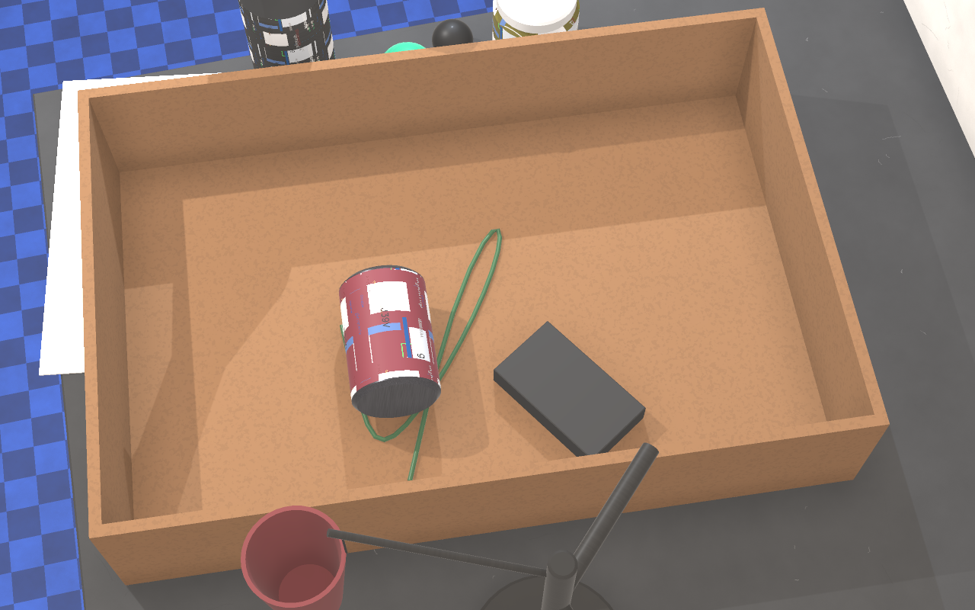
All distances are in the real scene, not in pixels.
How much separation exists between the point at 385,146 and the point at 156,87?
221 mm

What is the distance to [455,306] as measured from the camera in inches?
49.44

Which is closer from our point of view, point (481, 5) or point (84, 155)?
point (84, 155)

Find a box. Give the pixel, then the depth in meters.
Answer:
(568, 393), 1.198 meters

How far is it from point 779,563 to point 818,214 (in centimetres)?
28.5

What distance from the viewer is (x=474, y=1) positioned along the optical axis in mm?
2498

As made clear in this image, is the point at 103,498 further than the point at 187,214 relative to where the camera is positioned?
No

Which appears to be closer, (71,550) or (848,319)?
(848,319)

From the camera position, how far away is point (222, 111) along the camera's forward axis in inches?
49.77

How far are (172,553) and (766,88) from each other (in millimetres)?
637

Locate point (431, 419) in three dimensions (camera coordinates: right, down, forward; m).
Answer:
(-0.047, 0.097, 1.211)

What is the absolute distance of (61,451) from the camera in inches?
83.23

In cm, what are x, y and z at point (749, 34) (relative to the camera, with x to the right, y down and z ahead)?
(23.4, -24.1, 128.1)

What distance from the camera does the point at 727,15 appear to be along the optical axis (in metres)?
1.261

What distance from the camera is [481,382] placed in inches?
48.31

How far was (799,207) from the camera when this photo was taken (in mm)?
1208

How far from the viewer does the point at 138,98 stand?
48.41 inches

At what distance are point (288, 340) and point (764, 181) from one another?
1.482 ft
